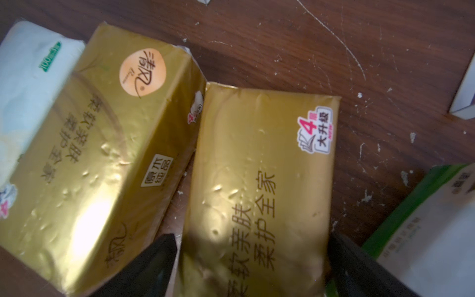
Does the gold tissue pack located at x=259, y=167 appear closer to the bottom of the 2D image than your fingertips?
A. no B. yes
A
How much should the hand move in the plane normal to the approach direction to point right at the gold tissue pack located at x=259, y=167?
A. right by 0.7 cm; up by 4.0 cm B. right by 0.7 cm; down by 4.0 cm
A
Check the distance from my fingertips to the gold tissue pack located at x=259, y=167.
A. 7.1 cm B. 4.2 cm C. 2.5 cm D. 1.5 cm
B
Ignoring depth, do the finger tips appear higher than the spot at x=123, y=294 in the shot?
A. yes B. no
A
